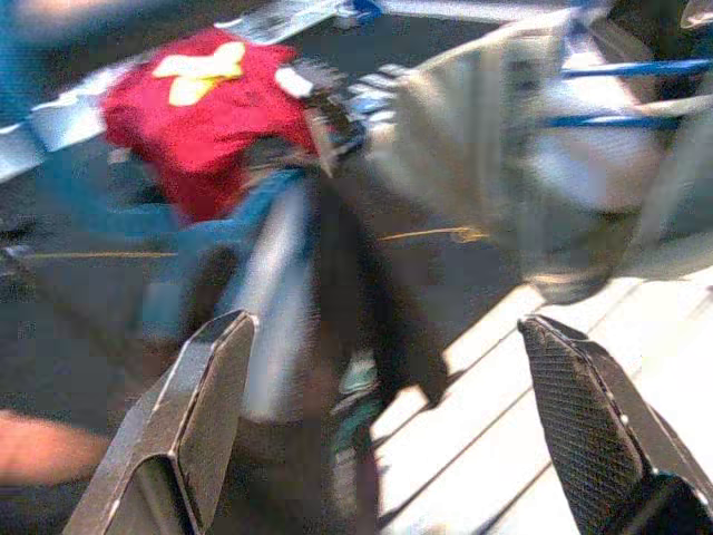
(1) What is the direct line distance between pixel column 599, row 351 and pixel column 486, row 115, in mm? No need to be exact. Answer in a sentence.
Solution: Pixel column 599, row 351 and pixel column 486, row 115 are 252 millimeters apart.
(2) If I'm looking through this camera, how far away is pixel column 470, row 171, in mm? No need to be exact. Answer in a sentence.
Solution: Pixel column 470, row 171 has a depth from the camera of 343 millimeters.
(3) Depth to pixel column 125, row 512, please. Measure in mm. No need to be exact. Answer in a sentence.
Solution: As far as I can tell, pixel column 125, row 512 is 63 millimeters from the camera.
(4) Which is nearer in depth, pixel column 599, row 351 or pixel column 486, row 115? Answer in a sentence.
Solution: Comparing pixel column 599, row 351 and pixel column 486, row 115, the smaller distance from the camera belongs to pixel column 599, row 351.
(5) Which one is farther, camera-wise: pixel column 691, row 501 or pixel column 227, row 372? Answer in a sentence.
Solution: Seen from the camera, of pixel column 691, row 501 and pixel column 227, row 372 the further one is pixel column 227, row 372.
